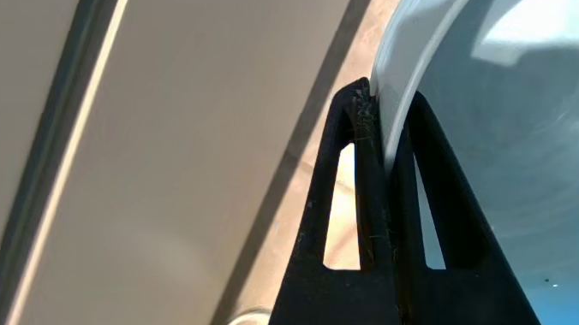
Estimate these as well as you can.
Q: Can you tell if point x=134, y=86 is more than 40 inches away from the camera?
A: No
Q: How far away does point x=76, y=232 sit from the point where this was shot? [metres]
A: 0.422 metres
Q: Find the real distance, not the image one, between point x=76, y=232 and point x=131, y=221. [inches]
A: 2.2 inches
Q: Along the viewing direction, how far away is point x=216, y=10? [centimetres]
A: 42.2 centimetres
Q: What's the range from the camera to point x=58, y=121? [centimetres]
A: 36.4 centimetres
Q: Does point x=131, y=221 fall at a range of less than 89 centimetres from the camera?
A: Yes
